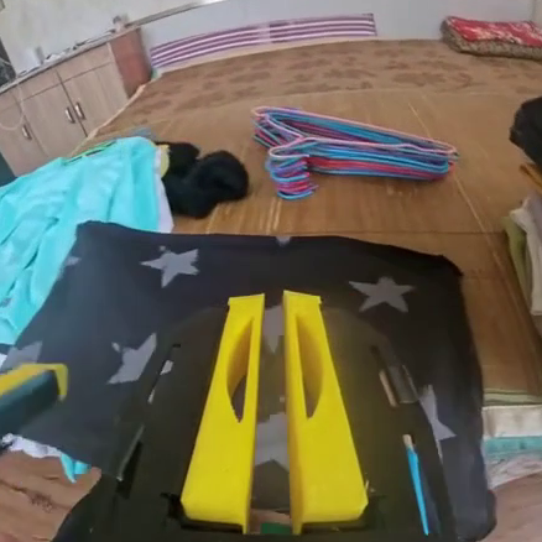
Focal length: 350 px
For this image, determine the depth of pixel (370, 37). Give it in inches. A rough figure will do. About 72 in
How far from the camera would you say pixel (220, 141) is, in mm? About 997 mm
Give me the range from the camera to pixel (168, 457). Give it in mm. About 64 mm
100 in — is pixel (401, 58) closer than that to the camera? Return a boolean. True
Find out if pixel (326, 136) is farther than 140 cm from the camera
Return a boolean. False
